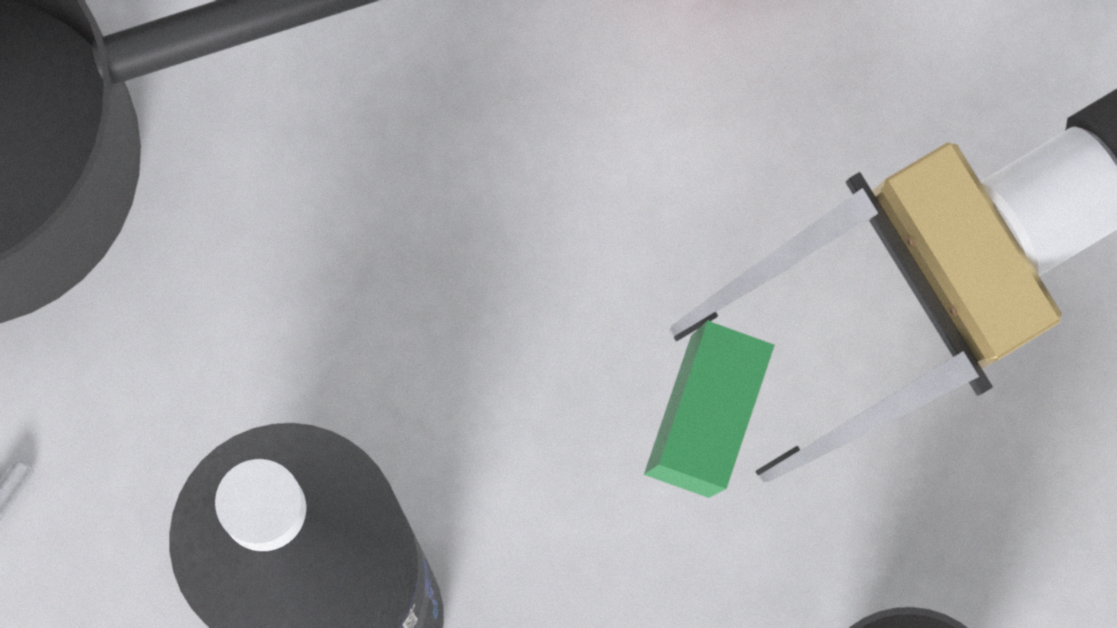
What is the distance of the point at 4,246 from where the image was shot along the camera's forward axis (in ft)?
4.478

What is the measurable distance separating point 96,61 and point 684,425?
316mm

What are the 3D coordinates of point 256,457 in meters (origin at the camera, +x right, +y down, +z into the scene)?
(-0.111, 0.052, 1.068)

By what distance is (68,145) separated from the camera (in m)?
1.375

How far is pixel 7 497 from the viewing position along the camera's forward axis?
133.1 cm

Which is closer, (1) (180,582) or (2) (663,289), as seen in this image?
(1) (180,582)

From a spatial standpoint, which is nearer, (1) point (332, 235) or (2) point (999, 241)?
(2) point (999, 241)

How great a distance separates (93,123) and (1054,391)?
0.466m

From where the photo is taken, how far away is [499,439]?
134.0cm

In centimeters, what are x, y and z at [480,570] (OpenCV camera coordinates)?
(-3.5, 11.7, 132.6)

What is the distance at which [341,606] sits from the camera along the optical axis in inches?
42.37

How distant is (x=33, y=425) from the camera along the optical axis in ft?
4.424

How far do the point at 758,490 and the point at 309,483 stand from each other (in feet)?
1.090

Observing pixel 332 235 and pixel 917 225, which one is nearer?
pixel 917 225

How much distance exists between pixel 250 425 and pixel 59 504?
0.311 ft

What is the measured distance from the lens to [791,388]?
4.402 feet

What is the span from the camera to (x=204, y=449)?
1.343 meters
